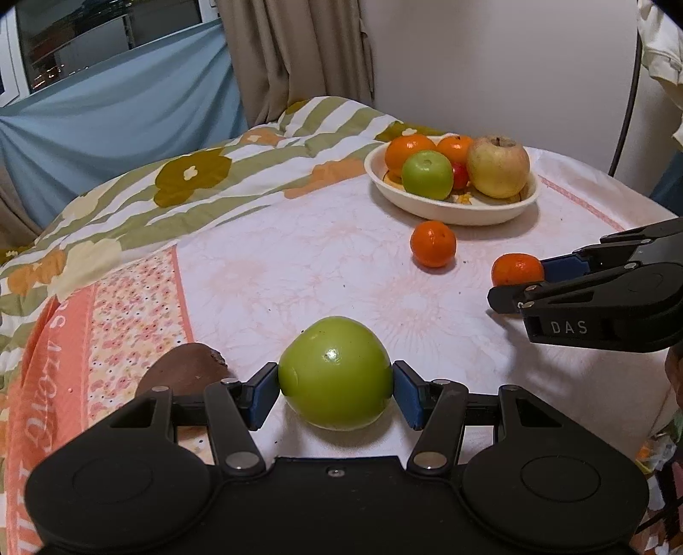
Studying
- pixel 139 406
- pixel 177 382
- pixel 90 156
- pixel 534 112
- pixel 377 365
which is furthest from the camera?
pixel 90 156

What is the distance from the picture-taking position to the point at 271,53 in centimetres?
93.5

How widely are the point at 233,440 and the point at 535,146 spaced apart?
1.15 m

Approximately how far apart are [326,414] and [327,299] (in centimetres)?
11.8

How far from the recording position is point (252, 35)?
890 millimetres

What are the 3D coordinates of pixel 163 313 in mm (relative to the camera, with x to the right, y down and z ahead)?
(-149, 14, 245)

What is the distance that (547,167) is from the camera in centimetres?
36.6

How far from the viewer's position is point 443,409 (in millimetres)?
87

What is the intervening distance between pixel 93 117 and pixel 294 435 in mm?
1518

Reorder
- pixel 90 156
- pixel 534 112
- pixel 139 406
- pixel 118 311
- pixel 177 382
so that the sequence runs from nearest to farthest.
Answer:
pixel 139 406, pixel 177 382, pixel 118 311, pixel 534 112, pixel 90 156

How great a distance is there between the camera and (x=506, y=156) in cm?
25.9

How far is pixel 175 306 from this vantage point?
24.9cm

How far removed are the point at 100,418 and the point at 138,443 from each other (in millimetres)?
180

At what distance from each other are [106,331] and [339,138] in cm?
83.1

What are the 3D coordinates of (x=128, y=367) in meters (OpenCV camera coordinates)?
(-0.163, 0.055, 0.207)

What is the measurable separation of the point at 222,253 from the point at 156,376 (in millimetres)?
159

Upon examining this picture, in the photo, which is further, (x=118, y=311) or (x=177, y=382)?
(x=118, y=311)

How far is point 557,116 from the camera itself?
686 mm

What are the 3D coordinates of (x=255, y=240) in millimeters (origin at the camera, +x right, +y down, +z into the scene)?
(-80, -56, 302)

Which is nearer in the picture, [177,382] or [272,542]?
[272,542]

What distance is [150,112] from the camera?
1.05 meters

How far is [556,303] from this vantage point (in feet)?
0.39

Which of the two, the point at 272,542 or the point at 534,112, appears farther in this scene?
the point at 534,112
